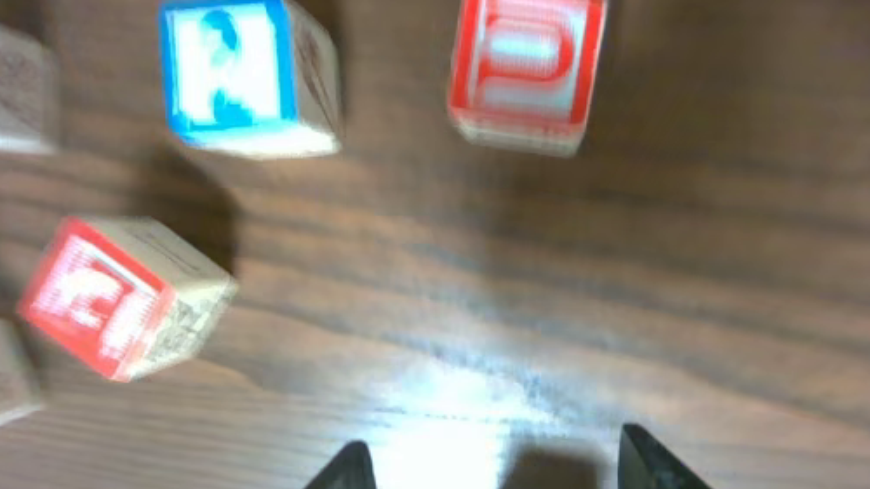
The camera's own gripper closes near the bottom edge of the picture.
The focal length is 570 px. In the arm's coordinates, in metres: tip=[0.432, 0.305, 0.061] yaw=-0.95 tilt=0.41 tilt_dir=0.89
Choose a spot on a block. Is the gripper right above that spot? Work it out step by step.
Block: pixel (127, 294)
Going straight down, the gripper lands at: (505, 394)
Gap right in the picture ≈ -0.088 m
Gap up in the picture ≈ 0.028 m
Picture right, in the arm's axes = (cos(yaw), sin(yaw)) = (cos(-0.95), sin(-0.95)) = (0.582, -0.813)
Picture up, in the arm's axes = (-sin(yaw), cos(yaw)) = (0.813, 0.582)
Move = gap right × picture right + gap up × picture up = -0.088 × (0.582, -0.813) + 0.028 × (0.813, 0.582) = (-0.028, 0.088) m
New position = tip + move = (0.432, 0.305) + (-0.028, 0.088) = (0.404, 0.393) m
Length of the move = √((-0.028)² + 0.088²) = 0.092 m
Lined up (within 0.02 m)? 0.092 ≥ 0.02, so no
